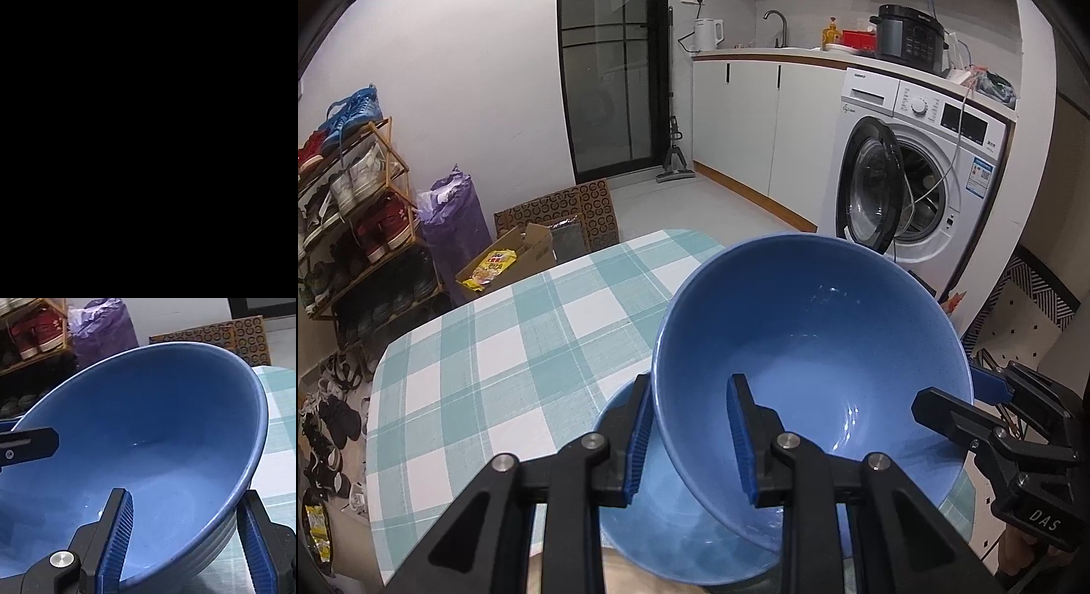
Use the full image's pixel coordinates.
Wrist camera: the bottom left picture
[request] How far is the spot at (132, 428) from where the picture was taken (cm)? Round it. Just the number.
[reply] 24
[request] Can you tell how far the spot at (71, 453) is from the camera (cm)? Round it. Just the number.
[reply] 24
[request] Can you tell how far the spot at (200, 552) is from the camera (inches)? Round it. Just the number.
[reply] 4
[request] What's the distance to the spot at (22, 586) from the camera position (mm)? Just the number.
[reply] 73
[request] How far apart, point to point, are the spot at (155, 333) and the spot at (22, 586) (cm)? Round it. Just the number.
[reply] 137
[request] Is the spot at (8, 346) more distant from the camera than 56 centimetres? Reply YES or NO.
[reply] YES
